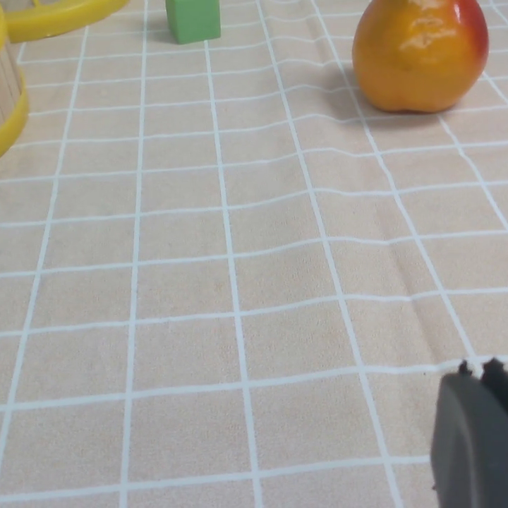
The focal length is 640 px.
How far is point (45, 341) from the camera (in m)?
0.291
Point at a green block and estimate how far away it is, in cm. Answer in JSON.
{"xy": [194, 30], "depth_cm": 51.1}
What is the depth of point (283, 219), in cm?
34.5
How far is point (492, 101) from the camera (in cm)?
42.0
